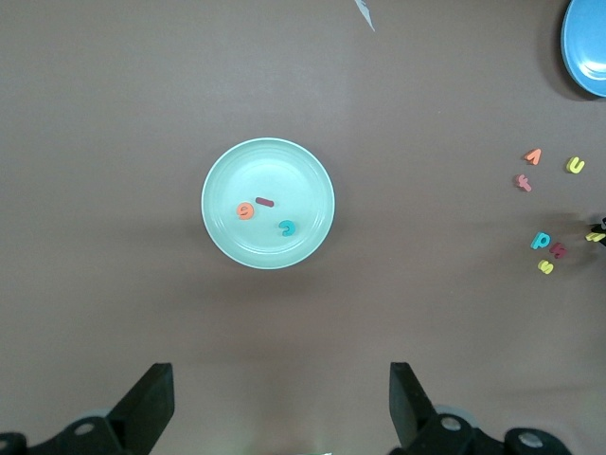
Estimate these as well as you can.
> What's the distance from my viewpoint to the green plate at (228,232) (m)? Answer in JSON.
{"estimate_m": 0.561}
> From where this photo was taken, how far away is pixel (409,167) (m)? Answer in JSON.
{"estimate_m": 0.588}
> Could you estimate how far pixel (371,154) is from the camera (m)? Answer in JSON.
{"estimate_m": 0.575}
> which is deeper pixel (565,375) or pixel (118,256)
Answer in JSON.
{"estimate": "pixel (565,375)"}
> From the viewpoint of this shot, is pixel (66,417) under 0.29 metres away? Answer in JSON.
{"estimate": false}
